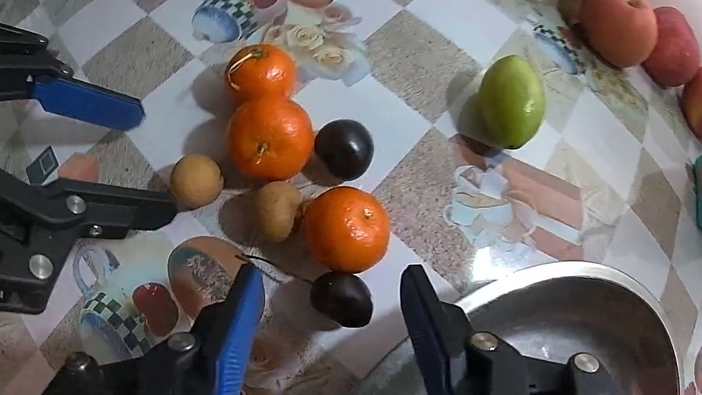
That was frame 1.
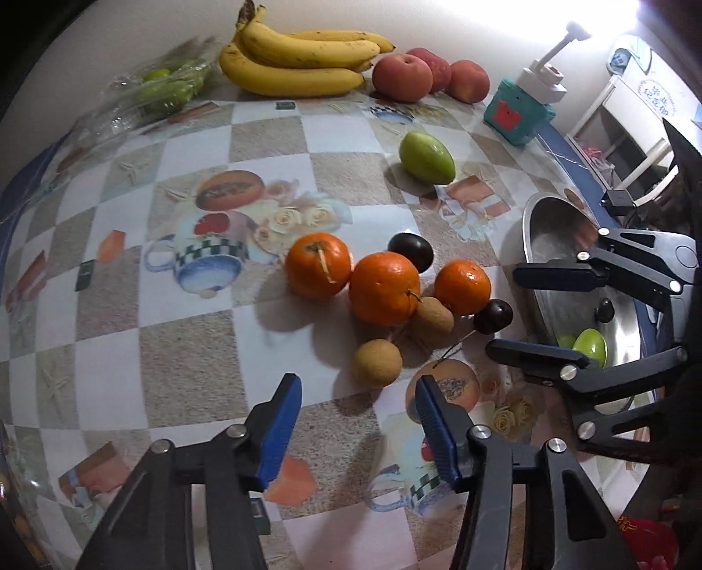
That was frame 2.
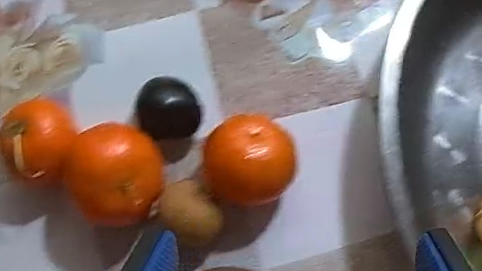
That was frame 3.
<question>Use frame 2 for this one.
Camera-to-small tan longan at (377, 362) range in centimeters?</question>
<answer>13.1</answer>
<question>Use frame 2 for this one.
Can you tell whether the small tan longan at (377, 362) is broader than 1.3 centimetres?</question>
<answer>Yes</answer>
